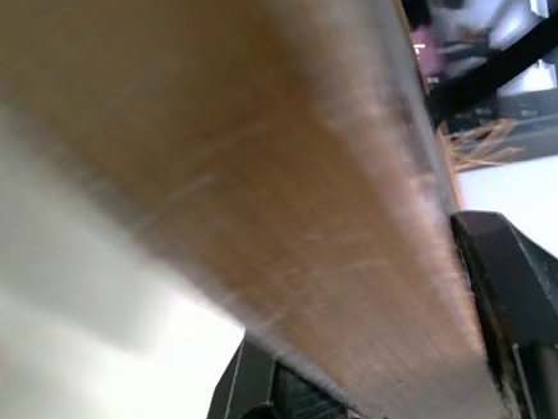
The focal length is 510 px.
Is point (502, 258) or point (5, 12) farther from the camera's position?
point (502, 258)

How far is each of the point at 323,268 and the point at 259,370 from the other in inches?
0.75

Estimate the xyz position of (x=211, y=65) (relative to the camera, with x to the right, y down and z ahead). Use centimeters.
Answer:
(-0.6, -1.4, 4.9)

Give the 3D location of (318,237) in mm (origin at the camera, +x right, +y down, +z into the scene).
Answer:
(5, 4, 65)

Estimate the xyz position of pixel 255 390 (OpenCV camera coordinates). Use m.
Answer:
(-0.003, 0.026, 0.073)

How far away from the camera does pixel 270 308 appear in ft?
0.25

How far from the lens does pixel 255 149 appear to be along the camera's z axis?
0.06 m

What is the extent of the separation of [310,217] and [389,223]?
0.01 m

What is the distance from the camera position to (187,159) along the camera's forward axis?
0.186 ft

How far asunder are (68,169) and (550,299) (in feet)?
0.21

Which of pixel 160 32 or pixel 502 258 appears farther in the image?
pixel 502 258

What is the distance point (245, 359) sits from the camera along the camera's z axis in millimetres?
79

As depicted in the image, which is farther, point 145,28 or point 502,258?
point 502,258

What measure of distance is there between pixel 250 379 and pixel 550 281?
0.149ft

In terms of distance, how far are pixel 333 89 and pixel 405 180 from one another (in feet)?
0.06

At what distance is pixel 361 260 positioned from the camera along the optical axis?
69 mm

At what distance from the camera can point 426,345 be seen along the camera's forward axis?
2.72 inches

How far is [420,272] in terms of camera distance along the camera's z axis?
0.234 ft

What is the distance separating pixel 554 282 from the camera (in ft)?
0.22

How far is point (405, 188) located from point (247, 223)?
2.0cm

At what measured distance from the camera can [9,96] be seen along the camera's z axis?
0.05 meters
